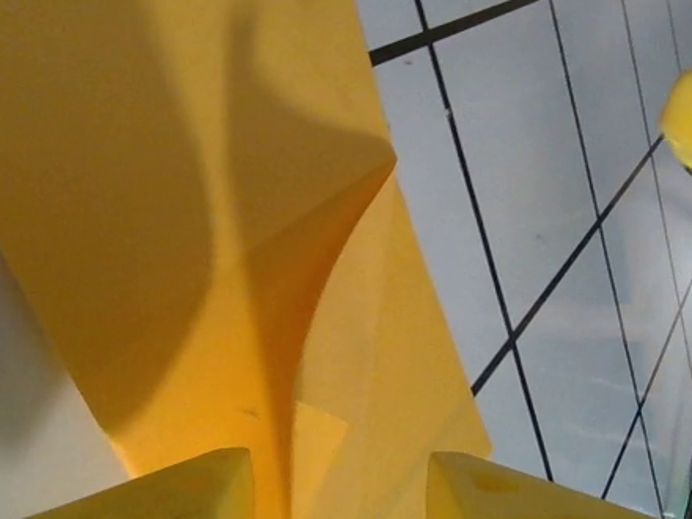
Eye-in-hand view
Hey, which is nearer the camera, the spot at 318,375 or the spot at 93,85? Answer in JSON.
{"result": "spot at 93,85"}
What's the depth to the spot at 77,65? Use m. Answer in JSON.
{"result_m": 0.097}
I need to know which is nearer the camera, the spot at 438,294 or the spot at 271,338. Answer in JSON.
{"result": "spot at 271,338"}
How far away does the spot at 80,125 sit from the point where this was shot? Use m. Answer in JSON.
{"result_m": 0.098}
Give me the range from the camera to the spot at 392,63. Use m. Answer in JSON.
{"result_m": 0.164}
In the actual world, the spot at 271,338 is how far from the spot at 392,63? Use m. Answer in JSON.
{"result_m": 0.082}
